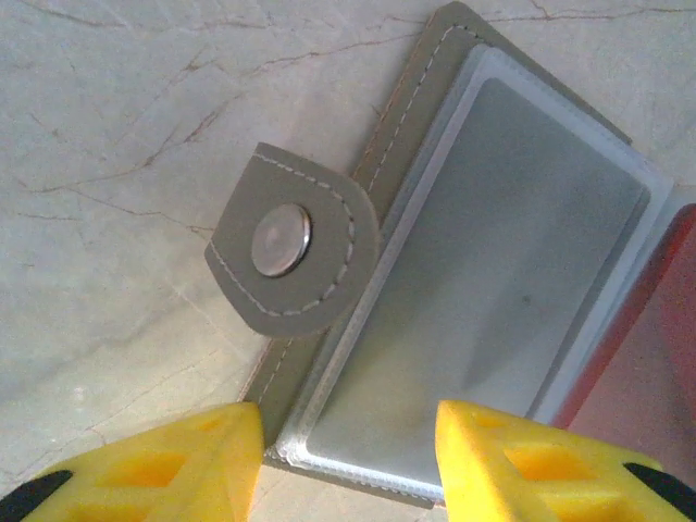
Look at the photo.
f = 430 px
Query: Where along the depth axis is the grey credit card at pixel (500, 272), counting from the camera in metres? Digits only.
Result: 0.094
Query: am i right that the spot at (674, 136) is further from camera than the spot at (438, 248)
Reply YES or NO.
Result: YES
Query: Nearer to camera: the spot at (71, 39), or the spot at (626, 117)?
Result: spot at (71, 39)
